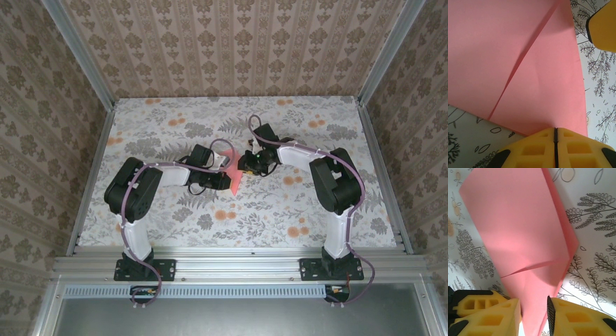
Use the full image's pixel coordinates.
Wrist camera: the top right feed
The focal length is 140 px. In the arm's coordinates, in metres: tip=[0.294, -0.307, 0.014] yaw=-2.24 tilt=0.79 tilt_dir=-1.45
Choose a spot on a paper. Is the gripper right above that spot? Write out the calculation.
Paper: at (509, 63)
Spot straight below the gripper: (552, 132)
Gap right in the picture ≈ -0.032 m
Gap up in the picture ≈ 0.046 m
Picture right, in the arm's axes = (cos(yaw), sin(yaw)) = (cos(-2.24), sin(-2.24)) = (-0.620, -0.784)
Picture up, in the arm's axes = (-sin(yaw), cos(yaw)) = (0.784, -0.620)
Move = gap right × picture right + gap up × picture up = -0.032 × (-0.620, -0.784) + 0.046 × (0.784, -0.620) = (0.056, -0.003) m
Goal = tip + move = (0.294, -0.307) + (0.056, -0.003) = (0.350, -0.310) m
Distance to move = √(0.056² + (-0.003)²) = 0.056 m
Lined up (within 0.02 m)? 0.056 ≥ 0.02, so no
